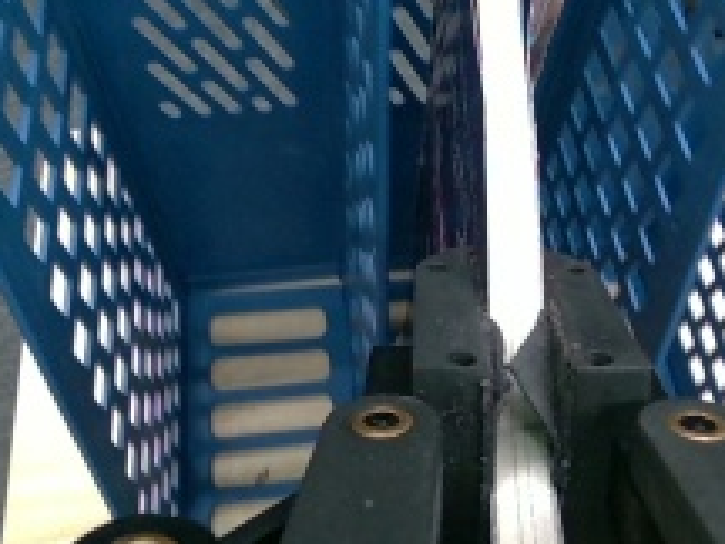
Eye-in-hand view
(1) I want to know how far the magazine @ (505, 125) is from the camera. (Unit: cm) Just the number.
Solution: 9.5
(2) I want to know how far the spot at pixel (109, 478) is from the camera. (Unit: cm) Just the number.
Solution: 22.6
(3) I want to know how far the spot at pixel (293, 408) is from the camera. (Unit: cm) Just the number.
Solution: 36.1
